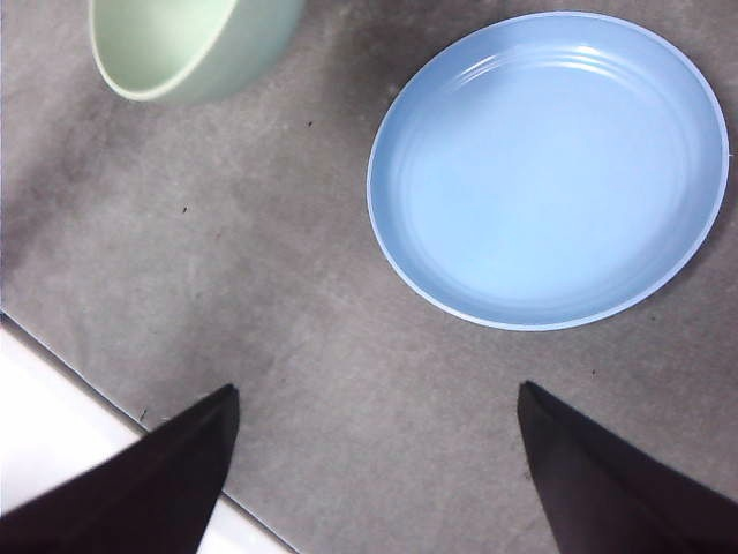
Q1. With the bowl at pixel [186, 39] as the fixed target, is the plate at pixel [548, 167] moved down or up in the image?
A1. Up.

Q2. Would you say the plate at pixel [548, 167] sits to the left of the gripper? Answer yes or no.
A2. No.

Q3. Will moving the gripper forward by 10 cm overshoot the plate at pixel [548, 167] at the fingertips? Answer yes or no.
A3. No.

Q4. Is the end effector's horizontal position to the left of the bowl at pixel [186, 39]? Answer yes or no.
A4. No.

